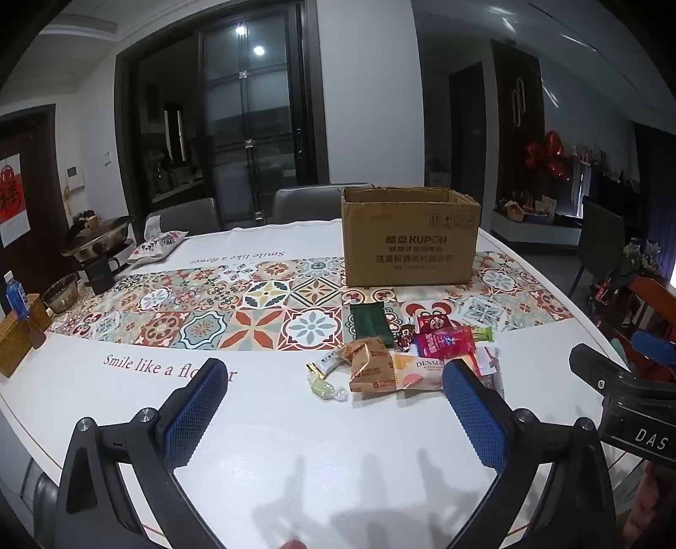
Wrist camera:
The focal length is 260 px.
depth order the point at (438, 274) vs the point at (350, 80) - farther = point at (350, 80)
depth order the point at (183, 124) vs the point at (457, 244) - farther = point at (183, 124)
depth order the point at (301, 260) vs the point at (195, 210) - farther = point at (195, 210)
